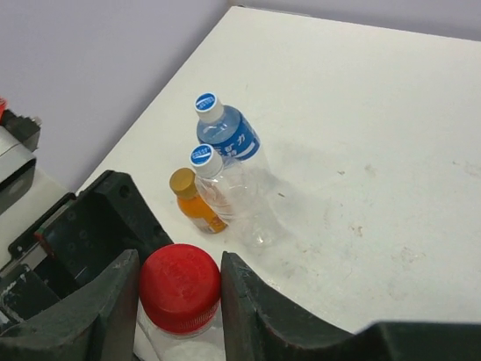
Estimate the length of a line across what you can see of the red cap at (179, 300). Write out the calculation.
Physical size: about 3.2 cm
Opposite edges: (179, 243), (179, 334)
Size in the image = 334 - 243 = 91 px
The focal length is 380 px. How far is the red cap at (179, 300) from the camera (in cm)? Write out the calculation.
Depth = focal length * physical size / size in the image = 380 * 3.2 / 91 = 13.4 cm
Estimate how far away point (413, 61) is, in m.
0.59
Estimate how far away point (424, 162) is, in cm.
51.4
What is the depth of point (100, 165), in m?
0.81
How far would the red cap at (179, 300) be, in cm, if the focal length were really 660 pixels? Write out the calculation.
Depth = focal length * physical size / size in the image = 660 * 3.2 / 91 = 23.2 cm
